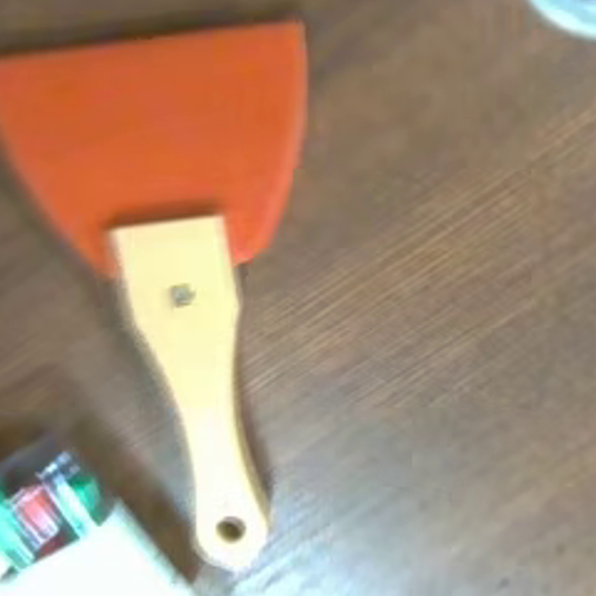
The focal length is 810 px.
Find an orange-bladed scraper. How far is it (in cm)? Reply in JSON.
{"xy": [150, 125], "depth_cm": 24.2}
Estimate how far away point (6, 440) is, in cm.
28.6
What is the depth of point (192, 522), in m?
0.301
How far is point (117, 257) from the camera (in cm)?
24.8
